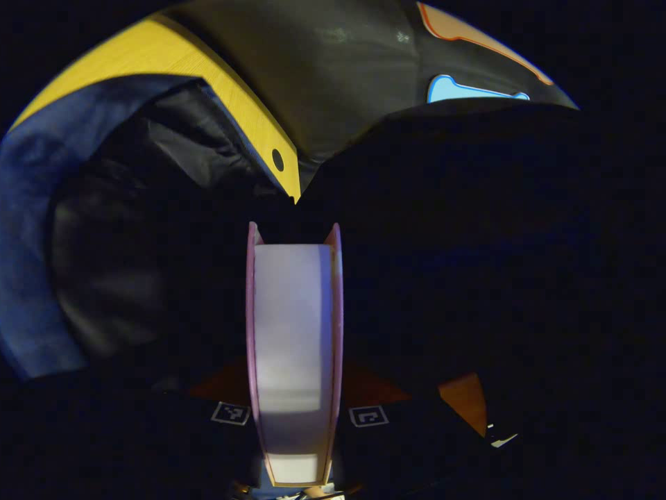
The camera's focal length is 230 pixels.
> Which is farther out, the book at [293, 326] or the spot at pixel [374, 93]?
the spot at pixel [374, 93]
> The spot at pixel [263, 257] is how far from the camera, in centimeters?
around 8cm
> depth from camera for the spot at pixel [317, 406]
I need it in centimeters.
around 6cm
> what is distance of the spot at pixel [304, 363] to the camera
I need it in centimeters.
around 7cm
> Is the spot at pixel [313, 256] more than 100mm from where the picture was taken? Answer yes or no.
no
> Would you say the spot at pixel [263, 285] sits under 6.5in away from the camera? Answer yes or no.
yes
